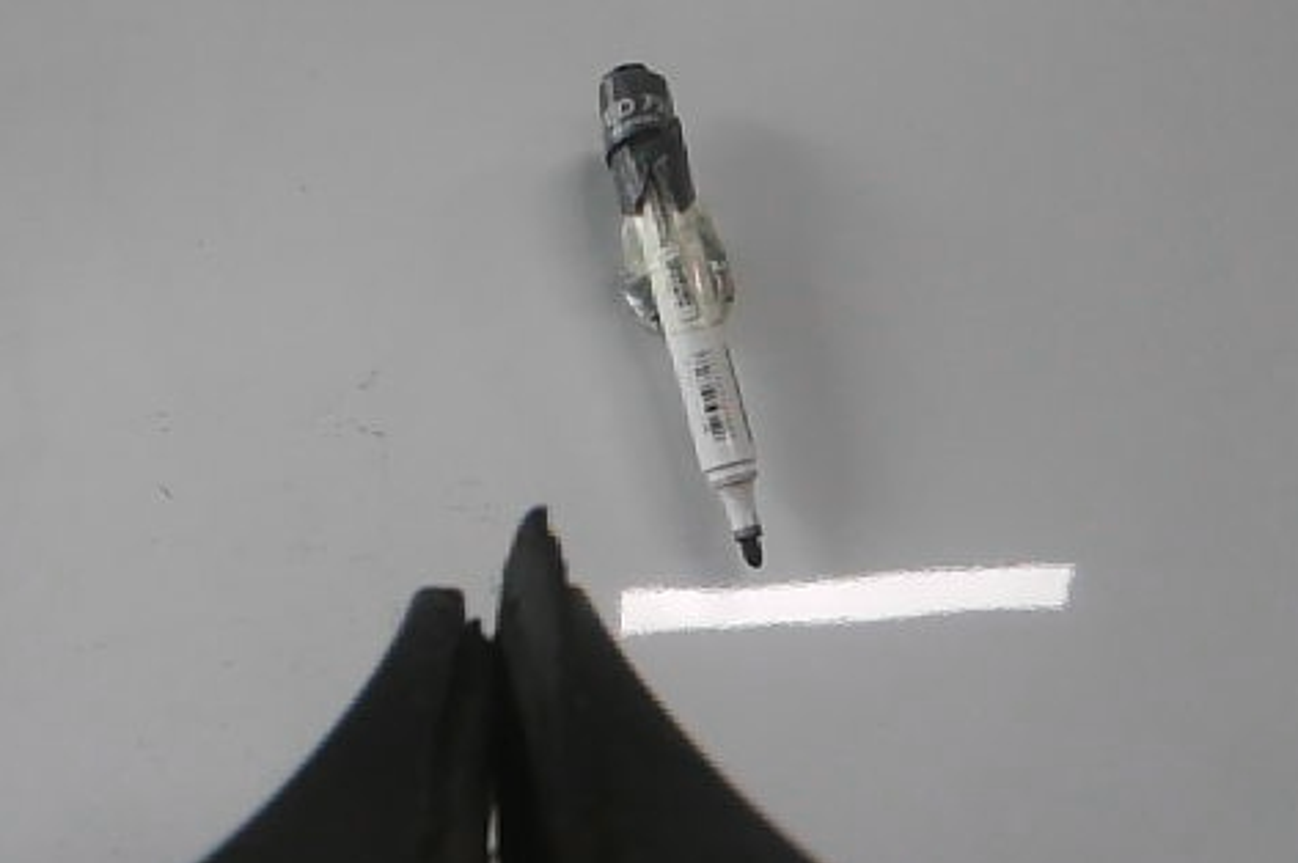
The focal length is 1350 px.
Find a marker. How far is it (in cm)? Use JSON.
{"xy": [677, 265], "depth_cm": 33.6}
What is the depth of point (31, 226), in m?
0.396
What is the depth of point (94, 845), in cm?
35.8
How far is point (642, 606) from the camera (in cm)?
36.4
